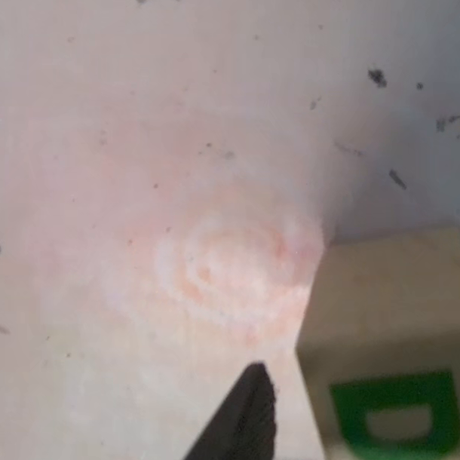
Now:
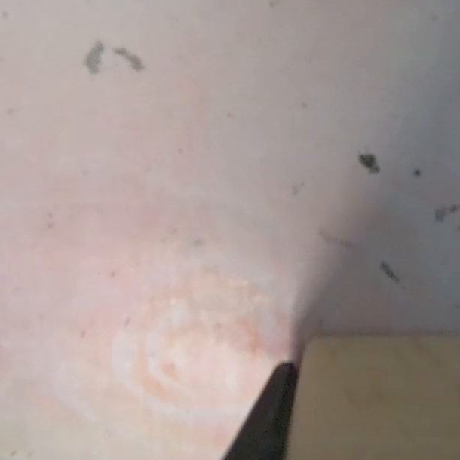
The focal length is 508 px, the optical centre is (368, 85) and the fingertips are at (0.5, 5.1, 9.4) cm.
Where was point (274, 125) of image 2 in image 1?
[294, 46]
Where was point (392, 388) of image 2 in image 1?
[399, 268]
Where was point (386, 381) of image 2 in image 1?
[389, 264]
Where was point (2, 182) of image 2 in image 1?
[62, 103]
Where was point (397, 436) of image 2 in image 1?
[403, 297]
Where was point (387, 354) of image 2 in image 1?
[395, 246]
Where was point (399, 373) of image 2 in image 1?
[400, 257]
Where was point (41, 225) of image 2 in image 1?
[95, 142]
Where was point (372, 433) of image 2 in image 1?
[381, 296]
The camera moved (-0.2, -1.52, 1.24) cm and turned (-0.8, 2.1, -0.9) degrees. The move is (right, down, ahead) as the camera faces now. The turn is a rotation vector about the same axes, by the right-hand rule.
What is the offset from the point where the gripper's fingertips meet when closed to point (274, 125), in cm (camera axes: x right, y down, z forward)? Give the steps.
Match in image 1: (294, 46)
Lens distortion: small
Without the rotation = (294, 46) rotated by (0.8, -2.1, 0.9) degrees = (275, 37)
Shift in y = 37 - 125 = -88 px
Pixels from centre = 37 - 85 = -48 px
Depth = (focal length * move down - pixels from centre * move ahead) / shift = (508 * (-1.52) - (-48) * 1.24) / (-88) = (-772.16 - (-59.52)) / (-88) = -712.64 / (-88) = 8.1 cm
Right of the camera = (x - centre x) * depth / focal length = (274 - 368) * 8.1 / 508 = -1.5 cm
Down from the camera = (y - centre y) * depth / focal length = (125 - 85) * 8.1 / 508 = 0.6 cm
Offset = (right, down, depth) - fingertips = (-1.5, 0.6, 8.1) - (0.5, 5.1, 9.4) = (-2.0, -4.5, -1.3) cm
Between the fingers? no
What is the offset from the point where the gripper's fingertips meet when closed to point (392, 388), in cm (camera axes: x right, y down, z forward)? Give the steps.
Match in image 1: (399, 268)
Lens distortion: small
Without the rotation = (399, 268) rotated by (0.8, -2.1, 0.9) degrees = (377, 260)
Shift in y = 260 - 388 = -128 px
Pixels from centre = 260 - 85 = 175 px
Depth = (focal length * move down - pixels from centre * move ahead) / shift = (508 * (-1.52) - 175 * 1.24) / (-128) = (-772.16 - 217) / (-128) = -989.16 / (-128) = 7.7 cm
Right of the camera ~ 0.4 cm
Down from the camera ~ 4.3 cm
Offset = (right, down, depth) - fingertips = (0.4, 4.3, 7.7) - (0.5, 5.1, 9.4) = (-0.1, -0.8, -1.7) cm
Between the fingers? maybe
